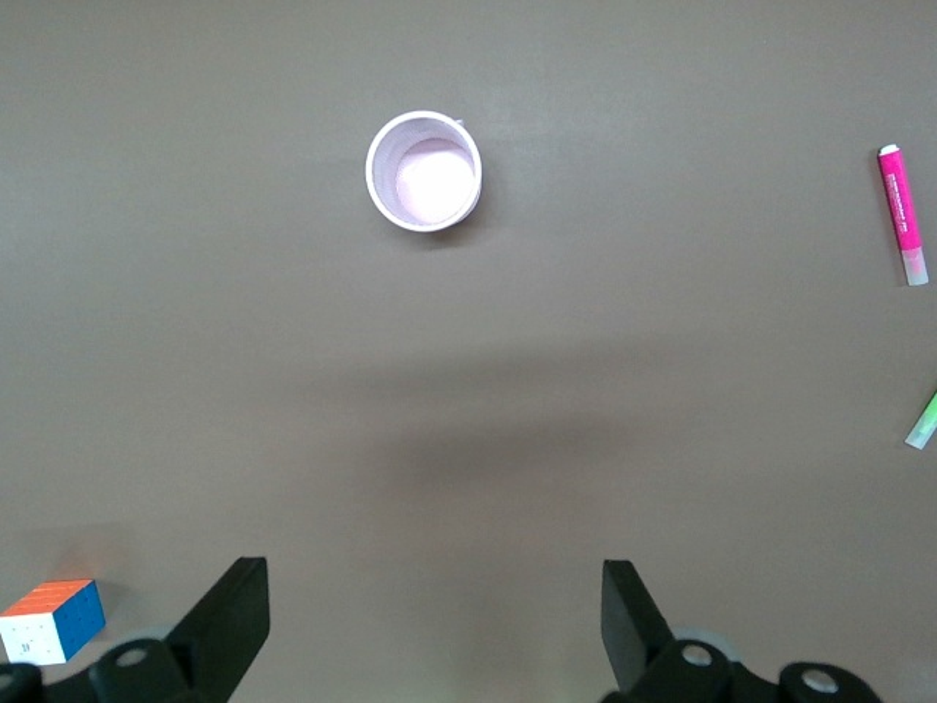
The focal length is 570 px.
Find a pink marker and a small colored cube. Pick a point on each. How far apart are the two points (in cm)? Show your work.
Pink marker: pixel (889, 154), depth: about 50.3 cm
Small colored cube: pixel (56, 618), depth: about 58.3 cm
Gap across the image: about 92.2 cm
Depth gap = 58.3 - 50.3 = 8.0 cm
Straight-line distance = sqrt(gap across the image^2 + depth gap^2) = sqrt(92.2^2 + 8.0^2) = 92.5 cm
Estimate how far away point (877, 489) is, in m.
0.575
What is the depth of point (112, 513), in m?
0.611
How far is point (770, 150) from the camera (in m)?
0.512
